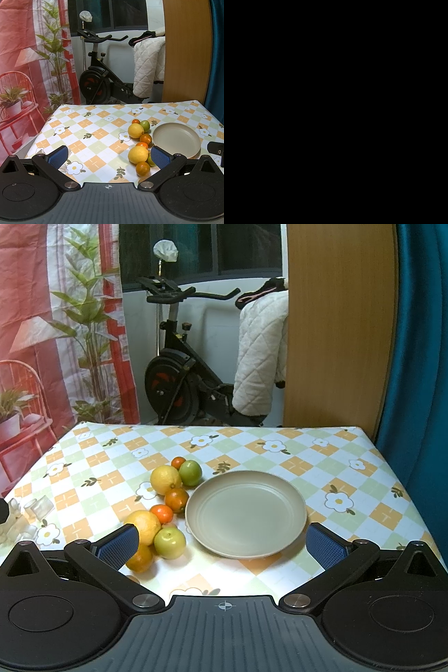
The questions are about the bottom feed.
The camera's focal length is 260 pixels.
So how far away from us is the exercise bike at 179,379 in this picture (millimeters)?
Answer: Roughly 1413 millimeters.
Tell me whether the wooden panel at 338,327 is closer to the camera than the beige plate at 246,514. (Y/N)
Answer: N.
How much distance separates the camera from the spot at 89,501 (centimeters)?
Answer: Roughly 46.4 centimeters.
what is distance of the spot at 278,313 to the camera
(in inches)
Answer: Roughly 32.0 inches.
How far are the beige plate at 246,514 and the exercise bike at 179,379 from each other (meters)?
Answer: Roughly 1.147 meters.
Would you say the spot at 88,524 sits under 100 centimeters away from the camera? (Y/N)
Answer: Y.
